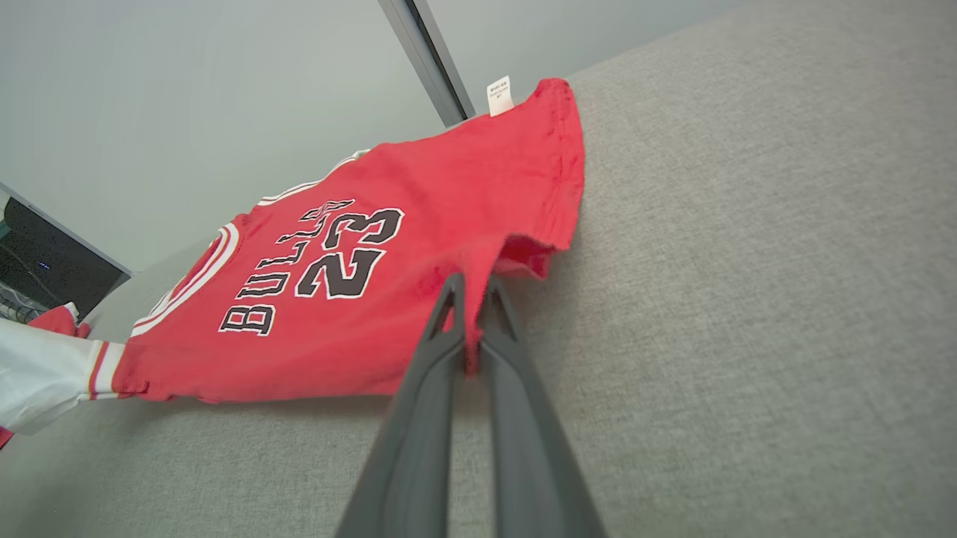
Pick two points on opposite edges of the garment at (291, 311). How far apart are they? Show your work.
True size ≈ 32.0 cm
Endpoints: (112, 382), (579, 197)
Size in the image = √((579 − 112)² + (382 − 197)²) = 502 px
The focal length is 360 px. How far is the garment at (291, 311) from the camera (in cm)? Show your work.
Depth = focal length × true size / size in the image = 360 × 32.0 / 502 = 22.9 cm
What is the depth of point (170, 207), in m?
0.81
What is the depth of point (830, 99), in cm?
19.3
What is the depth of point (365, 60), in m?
0.60
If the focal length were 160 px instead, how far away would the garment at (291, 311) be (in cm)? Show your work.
Depth = focal length × true size / size in the image = 160 × 32.0 / 502 = 10.2 cm
